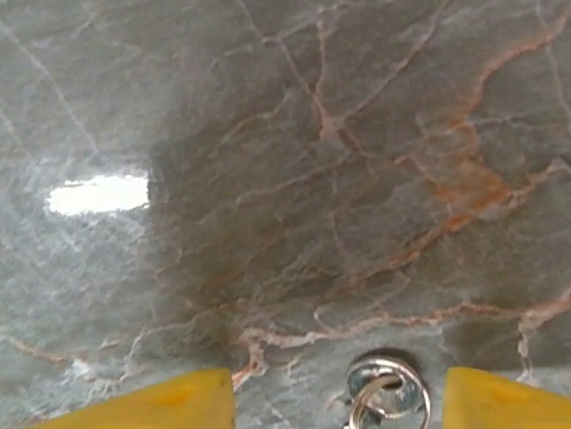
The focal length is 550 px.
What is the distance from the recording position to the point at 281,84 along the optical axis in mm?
73

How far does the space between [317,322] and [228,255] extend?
0.77 inches

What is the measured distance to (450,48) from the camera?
0.068 metres

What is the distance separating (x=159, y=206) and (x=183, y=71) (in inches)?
0.86

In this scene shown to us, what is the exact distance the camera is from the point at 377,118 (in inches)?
2.91

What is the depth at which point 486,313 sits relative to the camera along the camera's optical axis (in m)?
0.089

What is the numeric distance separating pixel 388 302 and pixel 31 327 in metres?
0.063

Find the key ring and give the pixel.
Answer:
(376, 403)

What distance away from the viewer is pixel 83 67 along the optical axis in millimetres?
75

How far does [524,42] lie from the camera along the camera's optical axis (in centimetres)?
6.6

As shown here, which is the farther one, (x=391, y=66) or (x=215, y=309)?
(x=215, y=309)

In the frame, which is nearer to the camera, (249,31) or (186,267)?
(249,31)

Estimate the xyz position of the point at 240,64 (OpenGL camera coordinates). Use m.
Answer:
(-0.006, 0.020, -0.073)

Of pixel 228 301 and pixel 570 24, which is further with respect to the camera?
pixel 228 301

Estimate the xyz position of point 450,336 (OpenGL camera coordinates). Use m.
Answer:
(0.028, -0.021, -0.093)

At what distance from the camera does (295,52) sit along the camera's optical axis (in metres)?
0.071

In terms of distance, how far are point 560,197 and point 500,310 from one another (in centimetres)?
2.3

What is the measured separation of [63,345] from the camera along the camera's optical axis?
103 millimetres
